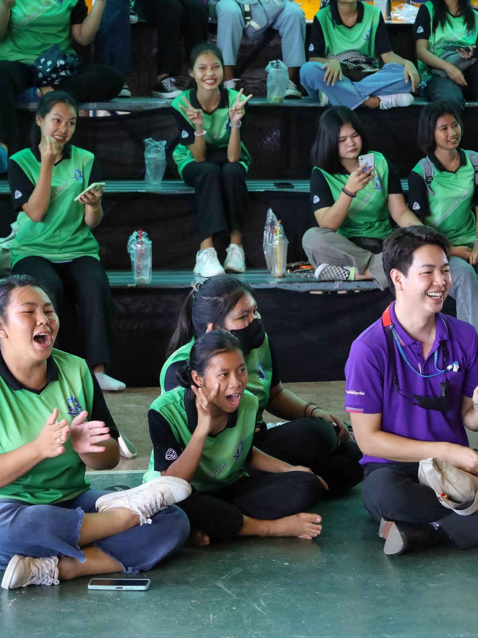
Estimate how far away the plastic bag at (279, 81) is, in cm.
675.8
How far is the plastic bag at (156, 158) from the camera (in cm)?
631.2
